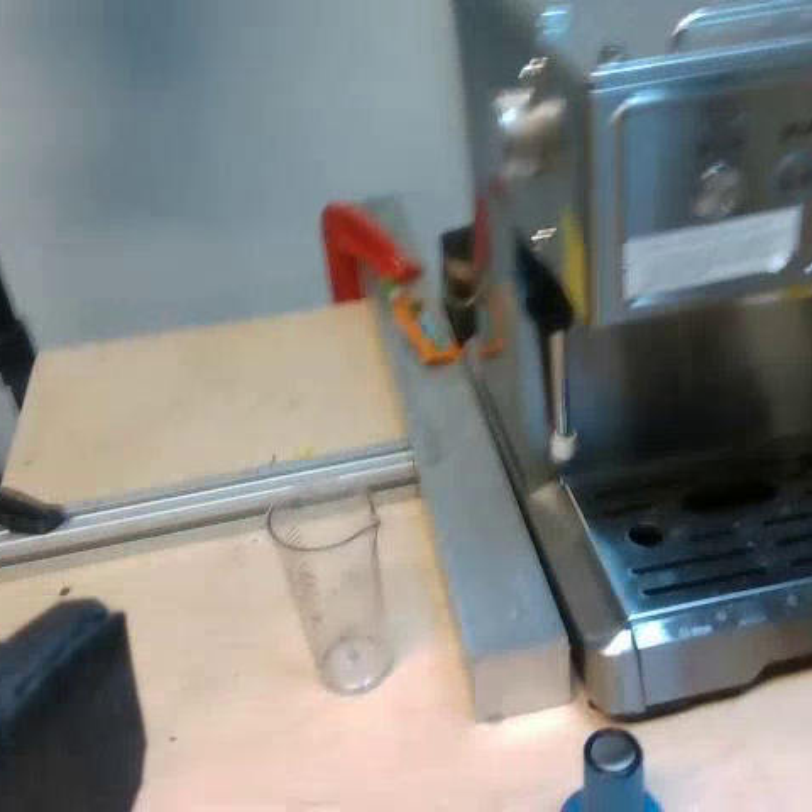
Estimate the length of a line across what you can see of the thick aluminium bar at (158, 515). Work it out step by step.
Physical span ≈ 3.3 cm
Edge pixels: (154, 493), (164, 545)
Apparent span = √((164 - 154)² + (545 - 493)²) = 53 px
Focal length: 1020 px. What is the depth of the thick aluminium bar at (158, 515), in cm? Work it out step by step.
Distance from the camera = focal length × physical span / apparent span = 1020 × 3.3 / 53 = 63.5 cm
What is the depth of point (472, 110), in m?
0.544
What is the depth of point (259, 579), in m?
0.625
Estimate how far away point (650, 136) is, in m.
0.358
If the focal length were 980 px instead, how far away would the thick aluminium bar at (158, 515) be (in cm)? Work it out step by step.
Distance from the camera = focal length × physical span / apparent span = 980 × 3.3 / 53 = 61.0 cm
